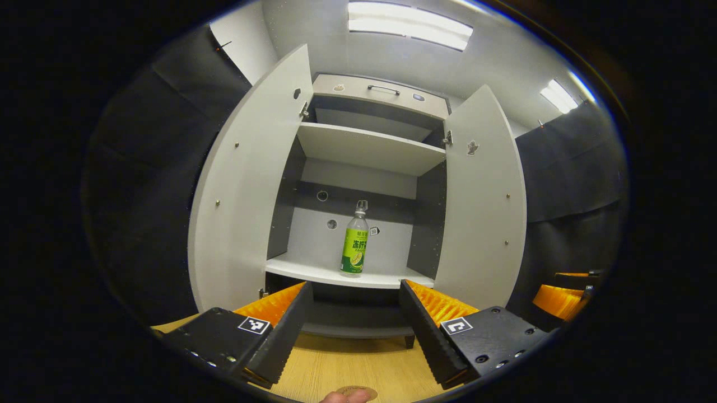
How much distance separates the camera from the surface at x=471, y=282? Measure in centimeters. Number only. 29.8
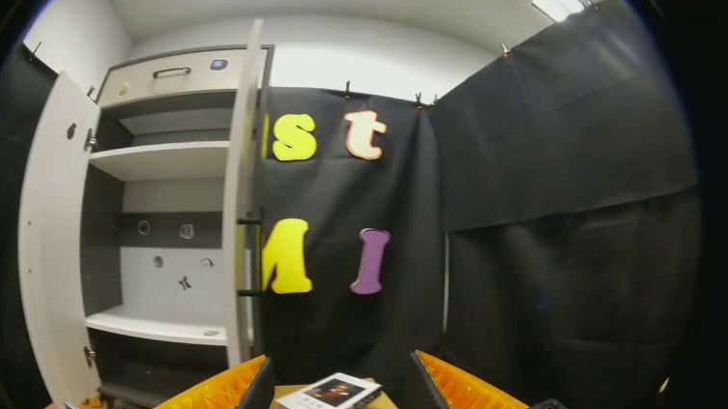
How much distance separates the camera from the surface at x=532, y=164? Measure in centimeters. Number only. 89.6
